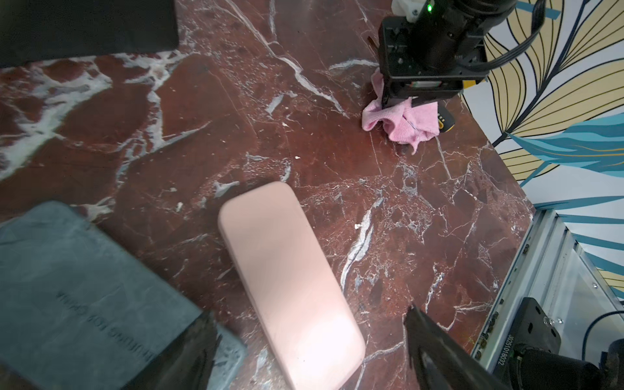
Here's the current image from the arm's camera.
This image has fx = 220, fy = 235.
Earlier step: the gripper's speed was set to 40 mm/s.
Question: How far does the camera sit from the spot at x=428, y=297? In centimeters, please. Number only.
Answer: 26.4

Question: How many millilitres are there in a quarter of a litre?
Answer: 250 millilitres

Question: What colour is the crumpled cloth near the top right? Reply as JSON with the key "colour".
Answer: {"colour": "pink"}

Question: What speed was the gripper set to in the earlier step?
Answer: The gripper's speed was set to 40 mm/s.

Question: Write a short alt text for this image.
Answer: Flat objects and a crumpled cloth lie on a marbled table beside black robotic equipment.

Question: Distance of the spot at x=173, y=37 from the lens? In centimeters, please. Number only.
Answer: 21.3

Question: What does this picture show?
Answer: It is a wrist or gripper camera's view of a reddish-brown marbled tabletop with a flat pink rounded object, a grey-blue case-like object, a crumpled pink cloth and some black equipment, beside a leaf-patterned fabric or surface.

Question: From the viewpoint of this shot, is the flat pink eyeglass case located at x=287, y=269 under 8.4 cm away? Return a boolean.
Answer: false

